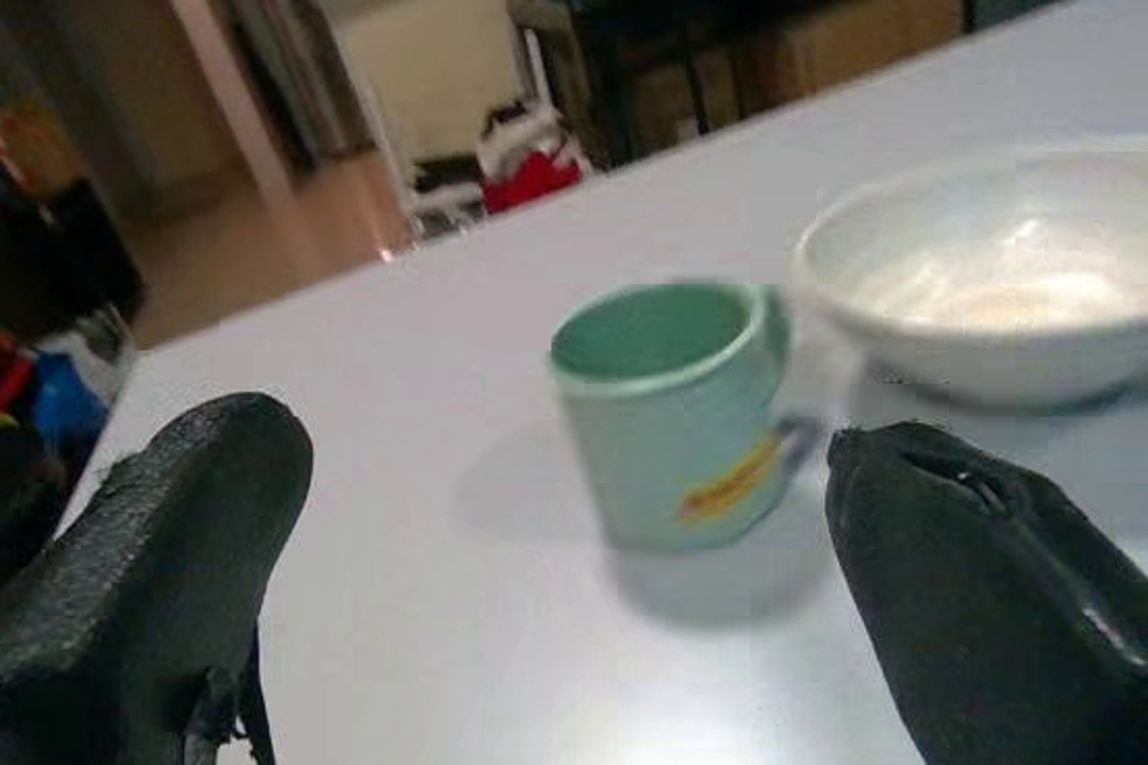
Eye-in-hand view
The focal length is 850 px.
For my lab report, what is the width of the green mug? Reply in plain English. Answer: The green mug measures 7.5 centimeters across.
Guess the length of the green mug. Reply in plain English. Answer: The object referred to as the green mug is roughly 10.8 centimeters long.
